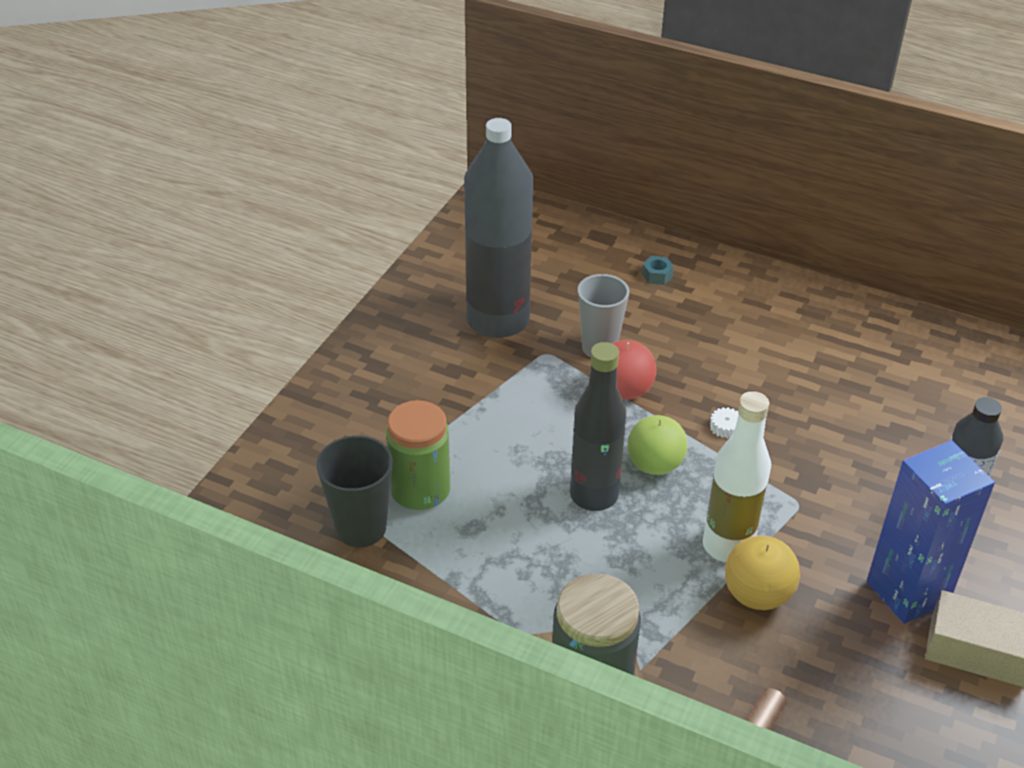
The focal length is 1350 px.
Of the two, the spot at pixel column 386, row 213 and the box at pixel column 928, row 529, which is closest to the camera?
Answer:
the box at pixel column 928, row 529
Tell me if the bottle at pixel column 598, row 434 is beyond 3.8 m from the camera.
Answer:
no
Depth to the cup at pixel column 354, row 471, please. A rough figure will do.
Answer:
approx. 1.6 m
how far away is the spot at pixel column 660, row 159 from the camera in this shot
A rough figure will do.
Answer:
approx. 2.0 m
How much farther away does the spot at pixel column 527, row 71 sit than the spot at pixel column 616, row 569? A rough figure will do.
Answer:
approx. 0.4 m
depth of the spot at pixel column 782, row 707
A rough figure will do.
Answer:
approx. 1.4 m
